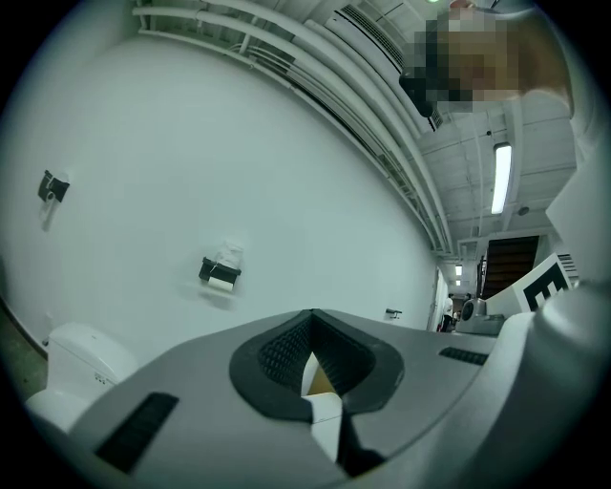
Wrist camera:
**Which of the two, the holder at (x=219, y=271) or the surface at (x=283, y=242), is further from the camera?**
surface at (x=283, y=242)

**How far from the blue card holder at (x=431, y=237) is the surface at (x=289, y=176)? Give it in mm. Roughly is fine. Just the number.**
no blue card holder in view

**From the camera, how far is the surface at (x=432, y=229)? Give it in mm. Roughly is fine. Just the number.**
2151

**Tell me the distance from the viewpoint to the surface at (x=271, y=242). Give it in mm. Roughly is fine. Just the number.**
742

